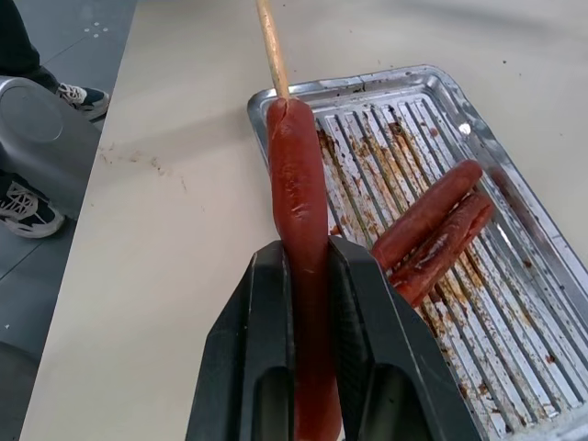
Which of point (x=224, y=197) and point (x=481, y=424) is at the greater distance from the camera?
Point (x=224, y=197).
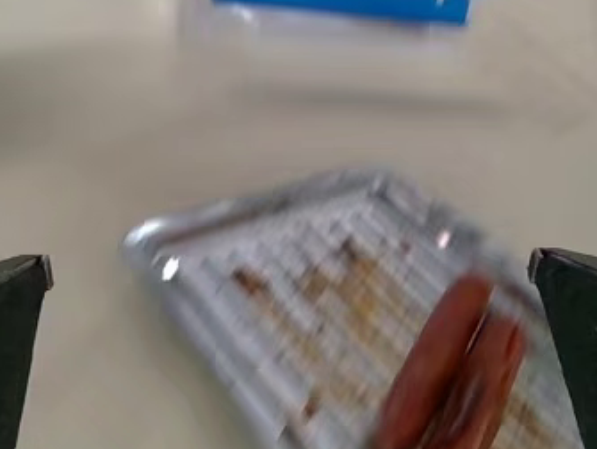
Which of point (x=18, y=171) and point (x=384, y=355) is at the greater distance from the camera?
Point (x=18, y=171).
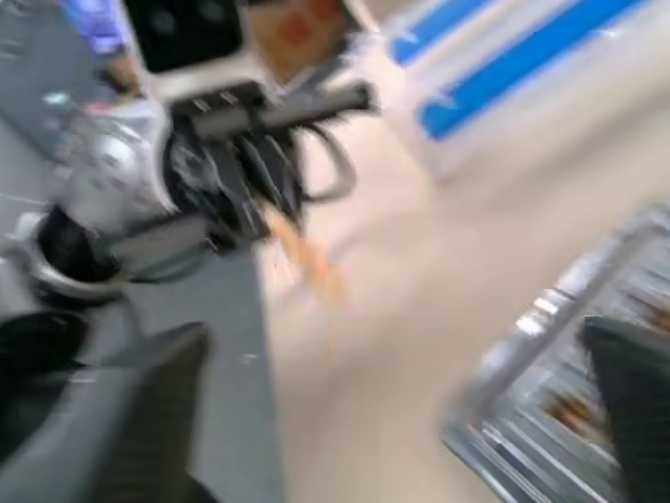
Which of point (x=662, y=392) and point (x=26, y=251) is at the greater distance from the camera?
Point (x=26, y=251).
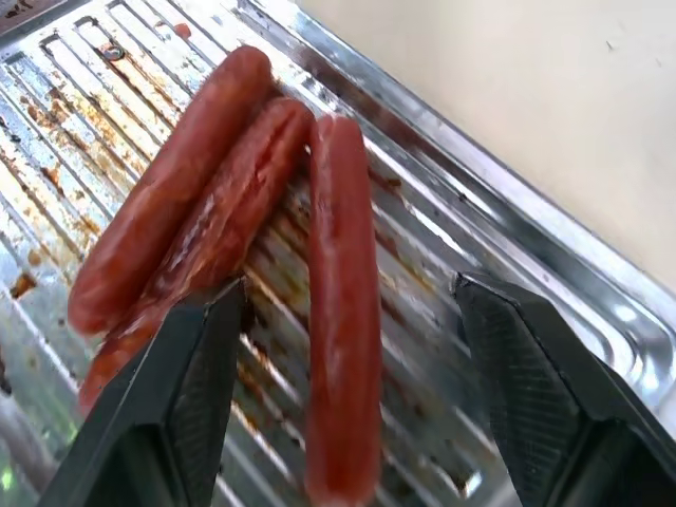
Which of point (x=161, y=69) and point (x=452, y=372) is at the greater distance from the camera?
Point (x=161, y=69).
